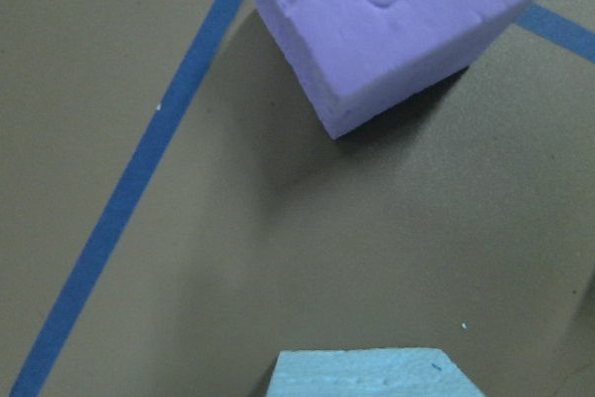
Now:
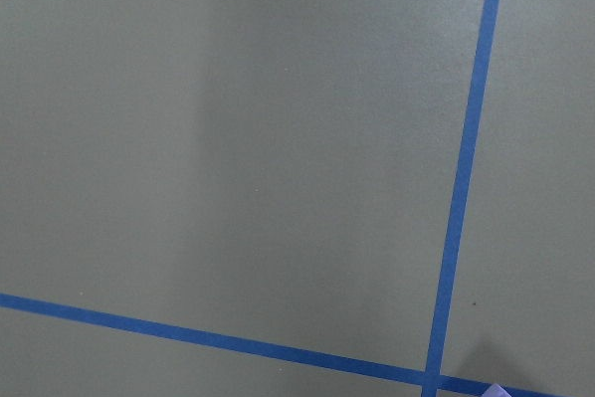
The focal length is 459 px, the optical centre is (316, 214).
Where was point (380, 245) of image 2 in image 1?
out of view
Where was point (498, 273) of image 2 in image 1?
out of view
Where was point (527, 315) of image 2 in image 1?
out of view
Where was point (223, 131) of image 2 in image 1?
out of view
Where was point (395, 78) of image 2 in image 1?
out of view
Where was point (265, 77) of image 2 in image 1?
out of view
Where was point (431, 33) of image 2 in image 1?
out of view
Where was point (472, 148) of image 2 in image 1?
out of view
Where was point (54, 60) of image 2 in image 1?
out of view
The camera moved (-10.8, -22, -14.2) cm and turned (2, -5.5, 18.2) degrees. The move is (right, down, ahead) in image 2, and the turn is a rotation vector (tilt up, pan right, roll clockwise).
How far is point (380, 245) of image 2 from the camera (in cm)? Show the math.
Same point in image 1: out of view, so can't triangulate
Depth by eye ≈ 32.2 cm
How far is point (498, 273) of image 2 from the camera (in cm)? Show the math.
Same point in image 1: out of view, so can't triangulate
Depth by eye ≈ 31.3 cm
